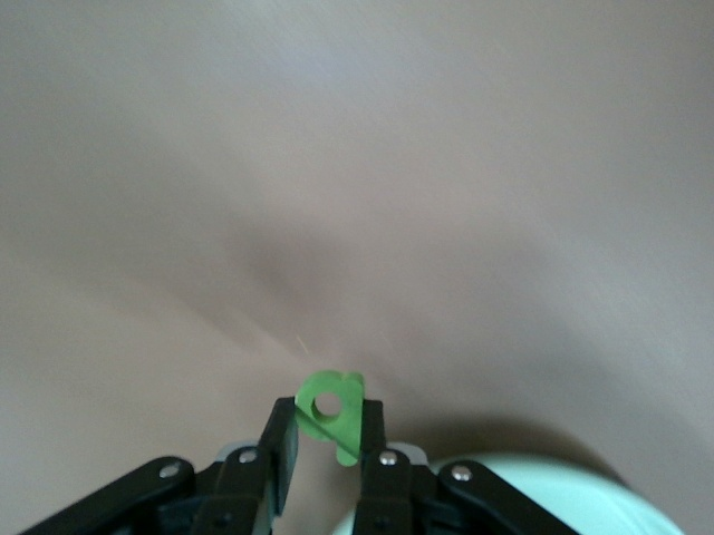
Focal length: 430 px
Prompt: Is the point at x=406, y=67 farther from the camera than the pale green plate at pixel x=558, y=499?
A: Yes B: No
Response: B

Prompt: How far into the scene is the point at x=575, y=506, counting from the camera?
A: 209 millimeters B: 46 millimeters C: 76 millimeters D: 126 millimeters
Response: A

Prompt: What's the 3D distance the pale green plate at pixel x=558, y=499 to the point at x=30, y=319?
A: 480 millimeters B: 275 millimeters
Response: B

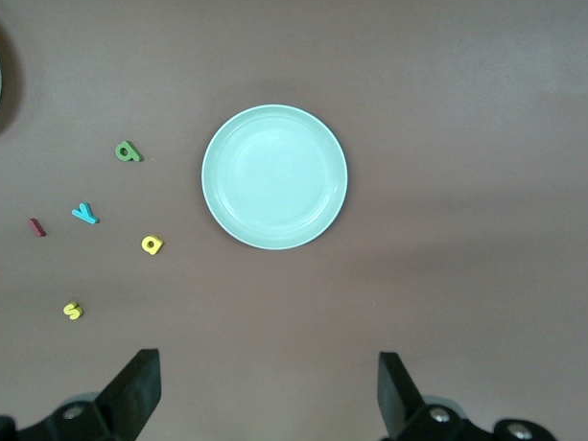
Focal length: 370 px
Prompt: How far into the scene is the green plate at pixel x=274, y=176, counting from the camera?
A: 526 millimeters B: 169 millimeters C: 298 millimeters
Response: A

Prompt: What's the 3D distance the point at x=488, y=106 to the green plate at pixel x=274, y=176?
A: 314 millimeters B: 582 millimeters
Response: A

